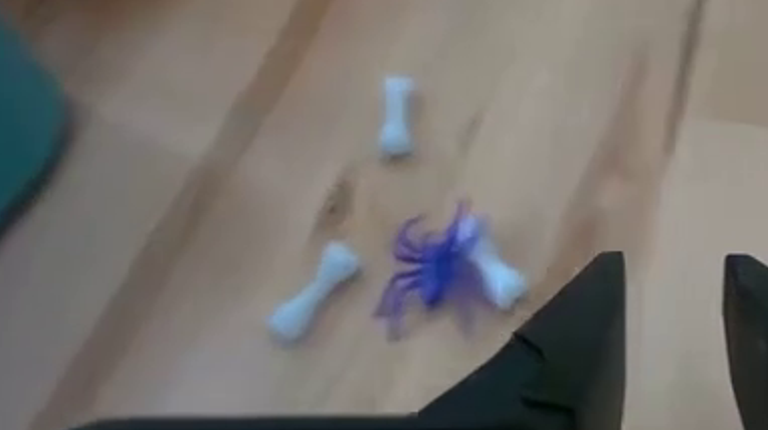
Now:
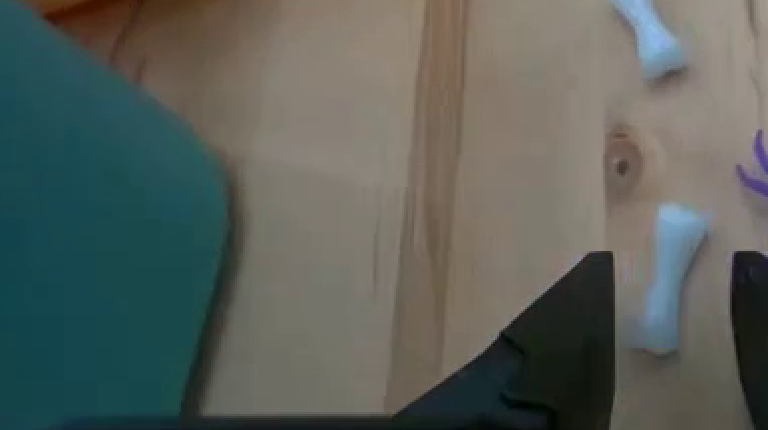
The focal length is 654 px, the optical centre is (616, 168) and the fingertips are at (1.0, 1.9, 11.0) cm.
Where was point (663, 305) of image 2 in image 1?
[302, 308]
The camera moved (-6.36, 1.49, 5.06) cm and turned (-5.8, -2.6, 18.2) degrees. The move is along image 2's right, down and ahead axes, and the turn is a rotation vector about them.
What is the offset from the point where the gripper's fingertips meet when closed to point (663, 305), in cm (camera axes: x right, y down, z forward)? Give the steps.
In image 1: (302, 308)
Lens distortion: small
Corrected for the turn = (302, 308) rotated by (5.8, 2.6, -18.2) degrees = (390, 321)
Disparity in x = 390 - 663 = -273 px
Pixels from centre = 390 - 616 = -226 px
Depth = (focal length * move right - pixels from centre * move ahead) / disparity = (654 * (-6.36) - (-226) * 5.06) / (-273) = (-4159.44 - (-1143.56)) / (-273) = -3015.88 / (-273) = 11.0 cm
Right of the camera = (x - centre x) * depth / focal length = (663 - 616) * 11.0 / 654 = 0.8 cm
Down from the camera = (y - centre y) * depth / focal length = (305 - 168) * 11.0 / 654 = 2.3 cm
Offset = (right, down, depth) - fingertips = (0.8, 2.3, 11.0) - (1.0, 1.9, 11.0) = (-0.2, 0.4, 0.0) cm
Is that point where the fingertips would close? yes
